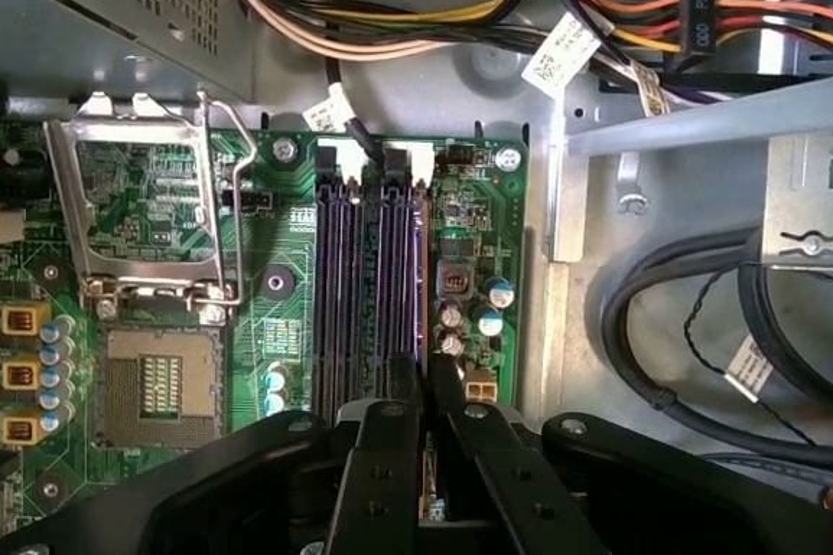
Question: Pushing the open processor socket in a straight line until it touches the ram: which way does the open processor socket travel in the camera's view, right or left?
Answer: right

Question: Someone directly behind the camera, looking where it looks, wants to face the open processor socket. Should they turn left or right?
Answer: left

Question: Rejecting the object shown higher in the frame, which of the ram or the open processor socket would be chosen?
Answer: the open processor socket

